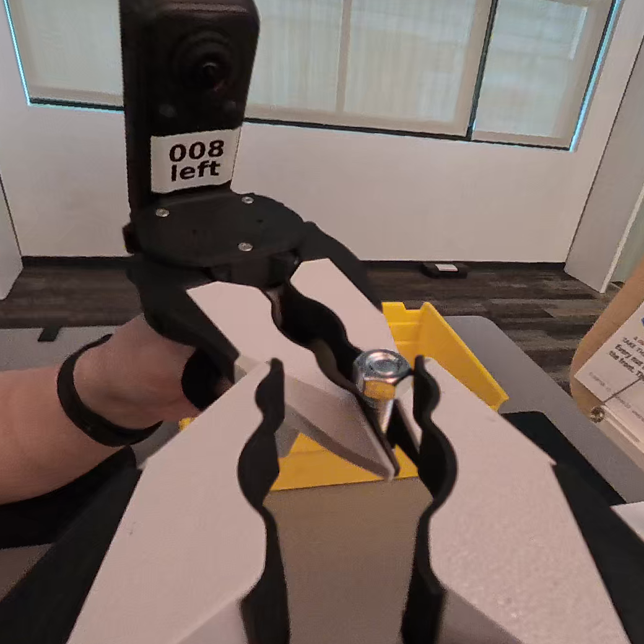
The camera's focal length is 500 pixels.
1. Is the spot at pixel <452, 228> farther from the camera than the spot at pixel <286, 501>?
Yes.
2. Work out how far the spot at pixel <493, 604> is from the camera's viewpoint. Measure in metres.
0.06 meters.
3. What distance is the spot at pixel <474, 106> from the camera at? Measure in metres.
3.04 meters.
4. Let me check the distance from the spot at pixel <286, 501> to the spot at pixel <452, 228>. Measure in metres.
3.03 meters.
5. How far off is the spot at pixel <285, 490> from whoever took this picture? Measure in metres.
0.46 meters.
